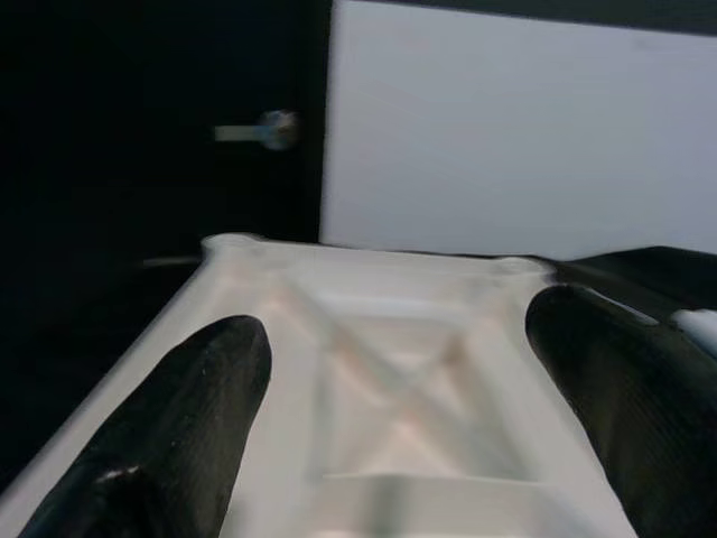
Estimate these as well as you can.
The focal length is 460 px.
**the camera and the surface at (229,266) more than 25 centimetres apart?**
yes

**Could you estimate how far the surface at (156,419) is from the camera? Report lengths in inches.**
about 2.5 inches

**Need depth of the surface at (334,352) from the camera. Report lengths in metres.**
about 0.367 metres

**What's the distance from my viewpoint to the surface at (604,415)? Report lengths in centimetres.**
about 7.8 centimetres

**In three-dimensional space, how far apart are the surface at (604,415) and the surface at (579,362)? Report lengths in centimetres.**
about 1.1 centimetres

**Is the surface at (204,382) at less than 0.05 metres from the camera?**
no

